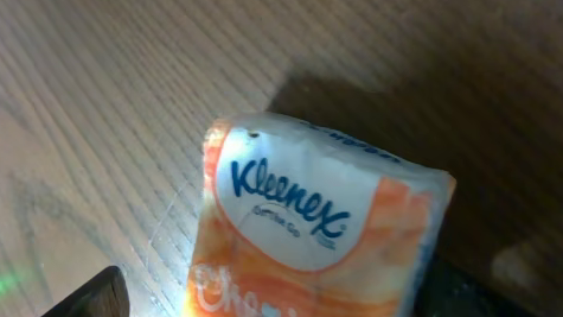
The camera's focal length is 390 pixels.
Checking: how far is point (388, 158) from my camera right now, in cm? 8.1
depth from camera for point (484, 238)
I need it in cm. 9.2
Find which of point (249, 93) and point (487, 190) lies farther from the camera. point (249, 93)
